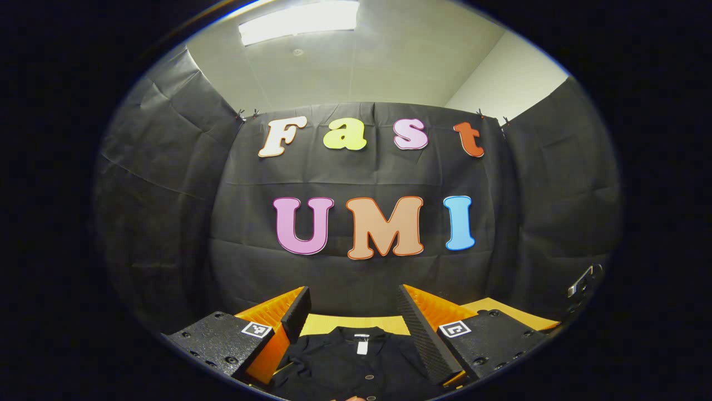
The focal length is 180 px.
Distance of the spot at pixel column 276, row 219 from the lens? Use mm. Roughly is fine. Tell me briefly. Answer: It's 770 millimeters away.
Tell me if the collar is beyond 200 millimeters from the camera. Answer none if you can't see it. Answer: Yes.
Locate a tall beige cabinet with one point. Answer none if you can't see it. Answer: none
